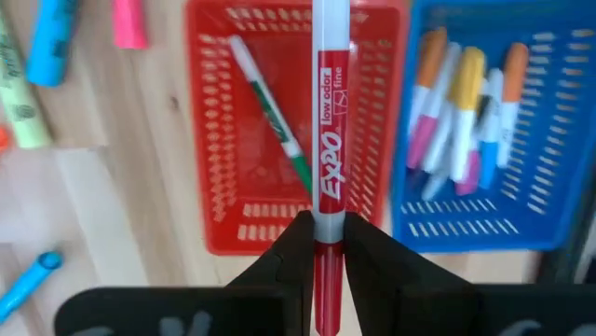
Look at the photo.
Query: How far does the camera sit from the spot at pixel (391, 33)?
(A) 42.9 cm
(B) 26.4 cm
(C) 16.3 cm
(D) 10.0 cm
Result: C
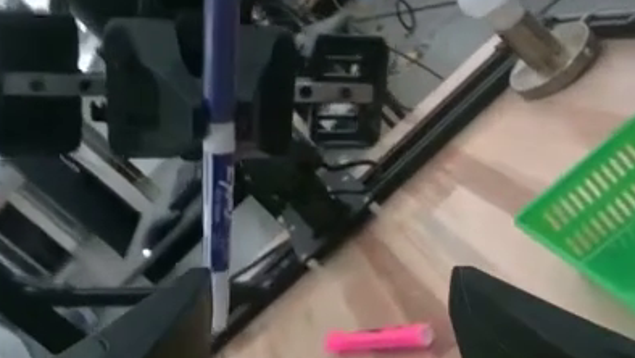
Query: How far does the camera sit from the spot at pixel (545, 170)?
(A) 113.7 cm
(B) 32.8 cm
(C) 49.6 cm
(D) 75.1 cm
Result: C
